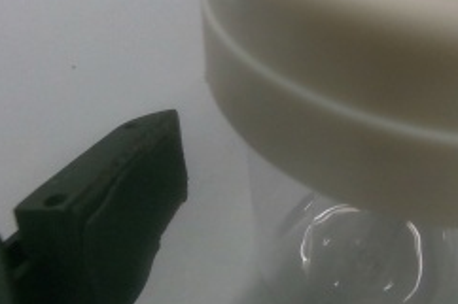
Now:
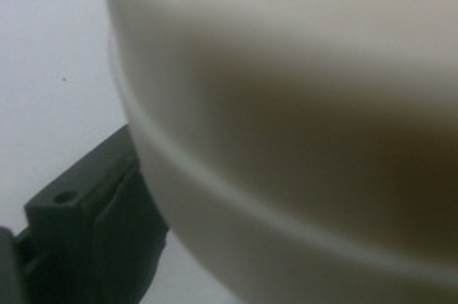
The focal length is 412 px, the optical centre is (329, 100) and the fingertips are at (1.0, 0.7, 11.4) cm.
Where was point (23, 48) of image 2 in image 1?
[30, 37]
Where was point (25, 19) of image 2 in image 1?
[30, 11]
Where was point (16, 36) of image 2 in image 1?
[22, 27]
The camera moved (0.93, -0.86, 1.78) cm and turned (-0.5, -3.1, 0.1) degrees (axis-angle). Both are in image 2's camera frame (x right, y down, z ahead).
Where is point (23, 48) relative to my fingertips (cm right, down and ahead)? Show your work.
In image 1: (30, 37)
Lens distortion: small
Corrected for the turn = (30, 37) rotated by (0.5, 3.1, -0.1) degrees = (62, 36)
Parallax in x = 62 - 23 = 39 px
Pixels from centre = 62 - 329 = -267 px
Depth = (focal length * move right - pixels from centre * move ahead) / parallax = (412 * 0.93 - (-267) * 1.78) / 39 = (383.16 - (-475.26)) / 39 = 858.42 / 39 = 22.0 cm
Right of the camera: about -16.5 cm
Down from the camera: about -2.8 cm
Offset = (right, down, depth) - fingertips = (-16.5, -2.8, 22.0) - (1.0, 0.7, 11.4) = (-17.5, -3.5, 10.6) cm
Would closing now pinch that exact spot? no
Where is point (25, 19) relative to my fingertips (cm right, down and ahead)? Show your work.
In image 1: (30, 11)
Lens distortion: small
Corrected for the turn = (30, 11) rotated by (0.5, 3.1, -0.1) degrees = (62, 11)
Parallax in x = 62 - 25 = 37 px
Pixels from centre = 62 - 329 = -267 px
Depth = (focal length * move right - pixels from centre * move ahead) / parallax = (412 * 0.93 - (-267) * 1.78) / 37 = (383.16 - (-475.26)) / 37 = 858.42 / 37 = 23.2 cm
Right of the camera: about -17.3 cm
Down from the camera: about -4.6 cm
Offset = (right, down, depth) - fingertips = (-17.3, -4.6, 23.2) - (1.0, 0.7, 11.4) = (-18.3, -5.3, 11.8) cm
Would closing now pinch that exact spot? no
